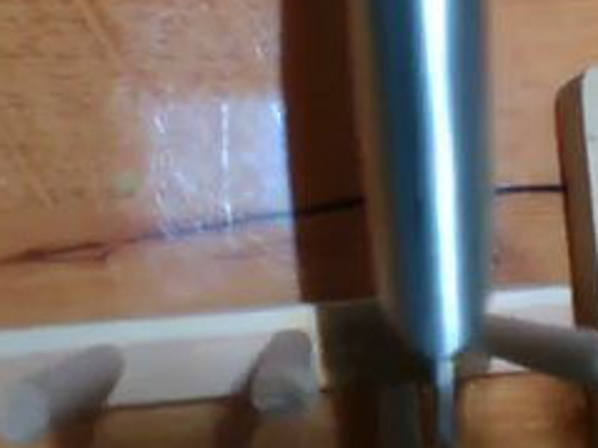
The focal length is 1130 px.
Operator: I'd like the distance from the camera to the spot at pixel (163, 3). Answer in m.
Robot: about 0.272 metres
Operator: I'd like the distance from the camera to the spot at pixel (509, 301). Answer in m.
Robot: about 0.261 metres
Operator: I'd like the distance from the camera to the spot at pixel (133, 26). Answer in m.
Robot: about 0.272 metres
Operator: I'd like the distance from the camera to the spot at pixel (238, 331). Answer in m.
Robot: about 0.263 metres
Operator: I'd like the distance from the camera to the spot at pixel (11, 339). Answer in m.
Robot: about 0.259 metres
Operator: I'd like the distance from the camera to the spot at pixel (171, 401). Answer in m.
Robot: about 0.268 metres
